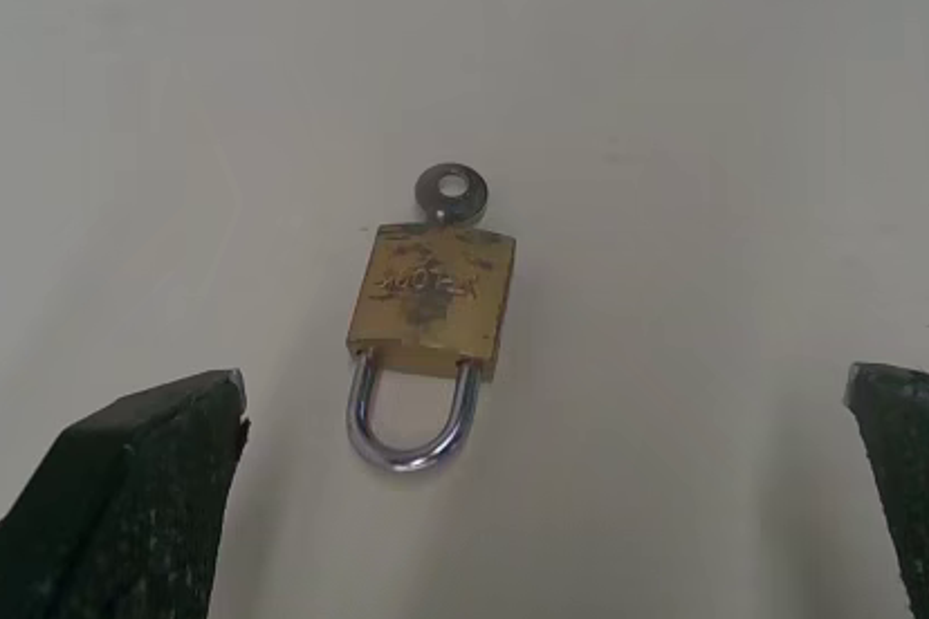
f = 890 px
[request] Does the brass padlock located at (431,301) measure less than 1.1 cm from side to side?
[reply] nope
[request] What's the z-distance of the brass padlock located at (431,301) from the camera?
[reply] about 0.141 m
